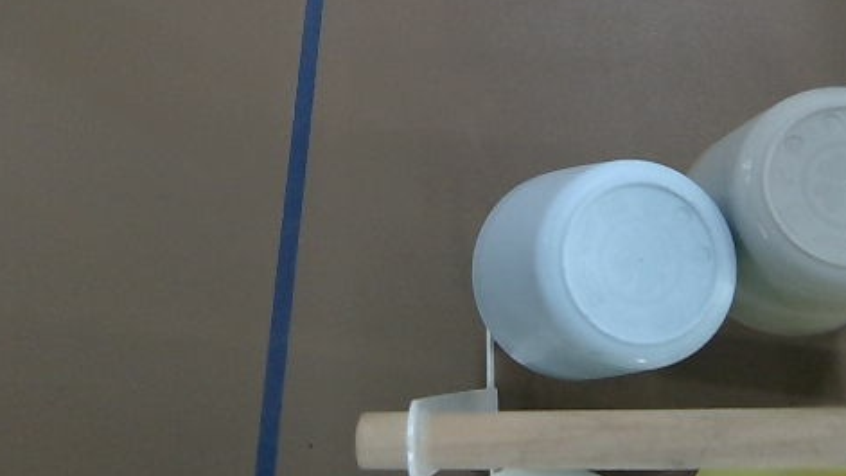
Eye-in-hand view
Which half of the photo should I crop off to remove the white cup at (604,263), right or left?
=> right
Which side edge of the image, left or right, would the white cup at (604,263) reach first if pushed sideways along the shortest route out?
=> right
